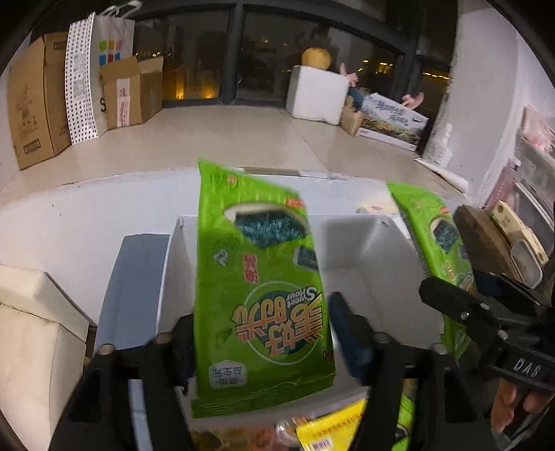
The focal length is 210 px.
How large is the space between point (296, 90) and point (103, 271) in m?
0.73

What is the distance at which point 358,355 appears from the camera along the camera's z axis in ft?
0.24

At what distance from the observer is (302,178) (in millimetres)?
329

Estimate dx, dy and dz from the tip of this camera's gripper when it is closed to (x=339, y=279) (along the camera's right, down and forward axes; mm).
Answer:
(110, 30, 209)

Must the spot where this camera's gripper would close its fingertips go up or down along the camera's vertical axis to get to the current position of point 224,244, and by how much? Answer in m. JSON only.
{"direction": "up", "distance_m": 0.033}

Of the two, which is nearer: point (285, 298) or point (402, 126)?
point (285, 298)

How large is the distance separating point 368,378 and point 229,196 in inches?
4.44

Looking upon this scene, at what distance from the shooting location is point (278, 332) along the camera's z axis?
91 mm

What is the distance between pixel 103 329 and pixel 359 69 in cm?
108.4

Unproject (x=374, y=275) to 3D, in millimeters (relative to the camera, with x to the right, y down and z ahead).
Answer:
(164, 57, 317)

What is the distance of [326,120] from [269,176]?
44.5cm

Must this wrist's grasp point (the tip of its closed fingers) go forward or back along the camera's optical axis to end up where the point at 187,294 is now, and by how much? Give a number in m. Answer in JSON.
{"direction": "forward", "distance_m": 0.101}

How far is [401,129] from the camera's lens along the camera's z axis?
1.872ft

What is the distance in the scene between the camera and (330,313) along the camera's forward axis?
10.9 centimetres

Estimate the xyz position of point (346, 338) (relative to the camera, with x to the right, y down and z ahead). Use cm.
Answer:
(3.3, 4.5, 8.6)

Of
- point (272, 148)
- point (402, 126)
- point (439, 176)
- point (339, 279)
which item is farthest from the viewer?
point (402, 126)

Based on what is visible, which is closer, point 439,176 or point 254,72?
point 439,176

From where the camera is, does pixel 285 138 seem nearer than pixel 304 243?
No

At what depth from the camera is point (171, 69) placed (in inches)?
20.50

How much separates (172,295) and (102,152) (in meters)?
0.40

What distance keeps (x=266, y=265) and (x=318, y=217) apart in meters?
0.17

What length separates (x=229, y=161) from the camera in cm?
31.5

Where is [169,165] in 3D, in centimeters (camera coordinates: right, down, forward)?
(-16.3, -11.7, 29.0)

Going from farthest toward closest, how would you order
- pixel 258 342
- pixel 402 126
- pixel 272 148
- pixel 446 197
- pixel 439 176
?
pixel 402 126 → pixel 439 176 → pixel 446 197 → pixel 272 148 → pixel 258 342

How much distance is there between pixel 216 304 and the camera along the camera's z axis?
0.290 feet

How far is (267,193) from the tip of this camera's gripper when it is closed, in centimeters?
6.4

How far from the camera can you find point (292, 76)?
543 millimetres
